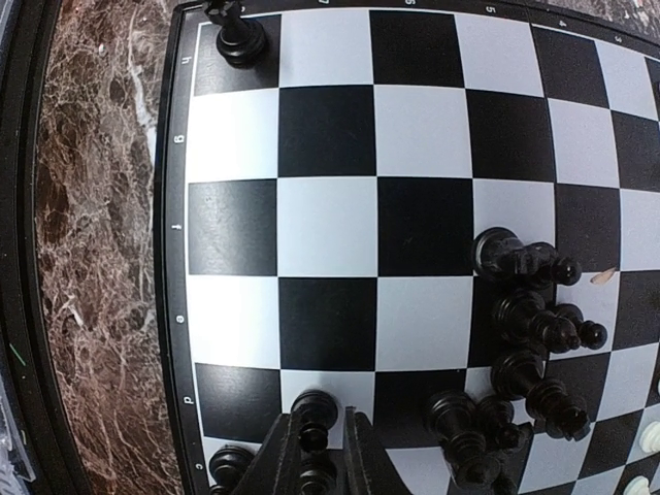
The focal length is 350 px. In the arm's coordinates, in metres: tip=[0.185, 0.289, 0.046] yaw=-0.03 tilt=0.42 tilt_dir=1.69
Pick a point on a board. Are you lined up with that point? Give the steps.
Board: at (333, 174)
Where the gripper would land: (325, 402)
Error right in the image: about 0.003 m
Error up in the image: about 0.074 m
Image right, in the arm's axes = (cos(yaw), sin(yaw)) = (cos(-0.03), sin(-0.03)) = (1.000, -0.030)
Image up, in the arm's axes = (-sin(yaw), cos(yaw)) = (0.030, 1.000)
Move = error right * image right + error up * image up = 0.003 * (1.000, -0.030) + 0.074 * (0.030, 1.000) = (0.005, 0.074) m
New position = tip + move = (0.185, 0.289) + (0.005, 0.074) = (0.190, 0.363) m
Length of the move = sqrt(0.005^2 + 0.074^2) = 0.074 m
Lined up (within 0.02 m)? 0.074 >= 0.02, so no
